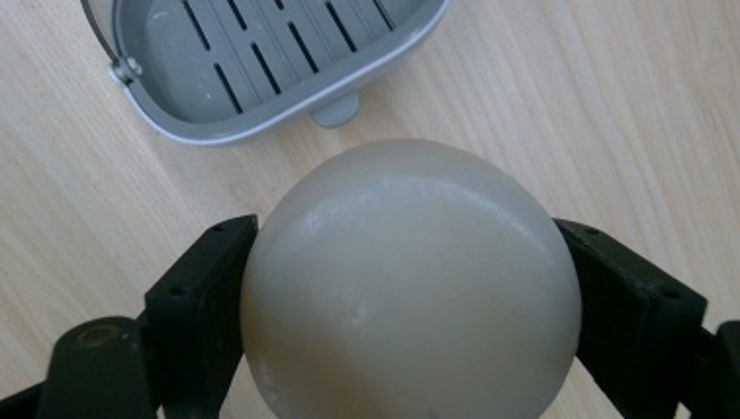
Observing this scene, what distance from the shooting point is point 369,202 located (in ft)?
0.234

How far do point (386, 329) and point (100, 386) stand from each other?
0.043m

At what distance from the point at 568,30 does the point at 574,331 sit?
0.185 metres

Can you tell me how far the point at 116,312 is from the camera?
21.7 centimetres

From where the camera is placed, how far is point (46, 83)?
0.633ft

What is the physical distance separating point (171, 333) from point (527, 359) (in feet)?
0.201

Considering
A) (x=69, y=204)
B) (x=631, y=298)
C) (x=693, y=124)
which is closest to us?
(x=631, y=298)

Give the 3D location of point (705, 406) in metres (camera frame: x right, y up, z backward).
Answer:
(0.050, -0.030, -0.064)

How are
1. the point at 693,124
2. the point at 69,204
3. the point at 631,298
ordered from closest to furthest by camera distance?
1. the point at 631,298
2. the point at 69,204
3. the point at 693,124

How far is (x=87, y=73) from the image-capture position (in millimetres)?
194

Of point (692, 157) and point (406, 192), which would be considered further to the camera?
point (692, 157)

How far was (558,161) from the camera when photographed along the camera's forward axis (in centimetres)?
22.7

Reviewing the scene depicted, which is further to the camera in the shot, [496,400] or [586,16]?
[586,16]

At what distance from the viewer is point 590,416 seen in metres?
0.265

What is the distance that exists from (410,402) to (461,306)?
0.021m

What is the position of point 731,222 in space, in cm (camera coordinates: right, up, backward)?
(20.7, -0.7, -24.6)

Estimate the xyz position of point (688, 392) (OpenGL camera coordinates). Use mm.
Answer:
(51, -30, -69)

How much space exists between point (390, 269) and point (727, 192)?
0.856 feet

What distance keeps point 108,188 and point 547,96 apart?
224 mm

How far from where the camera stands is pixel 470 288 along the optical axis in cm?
7.4

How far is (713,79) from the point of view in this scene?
8.95 inches

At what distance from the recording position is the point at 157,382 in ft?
0.224
